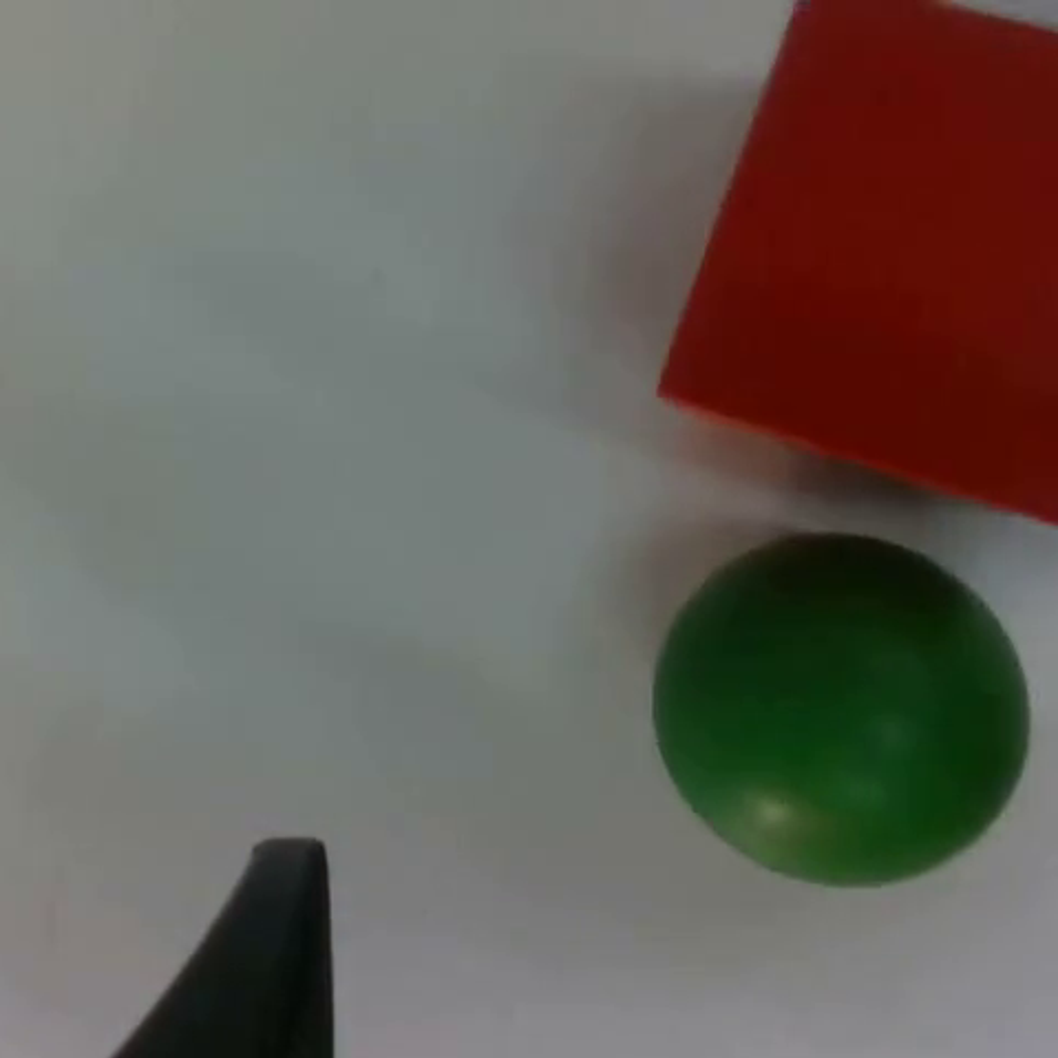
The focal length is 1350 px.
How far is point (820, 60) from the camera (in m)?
0.152
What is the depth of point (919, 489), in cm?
19.3
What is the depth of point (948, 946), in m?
0.194
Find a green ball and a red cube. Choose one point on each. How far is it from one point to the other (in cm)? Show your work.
Green ball: pixel (840, 710), depth ≈ 16.0 cm
Red cube: pixel (880, 241), depth ≈ 15.0 cm
Gap in the image plane ≈ 5.3 cm
Depth gap = 16.0 - 15.0 = 1.0 cm
Straight-line distance = √(gap in the image plane² + depth gap²) = √(5.3² + 1.0²) = 5.4 cm
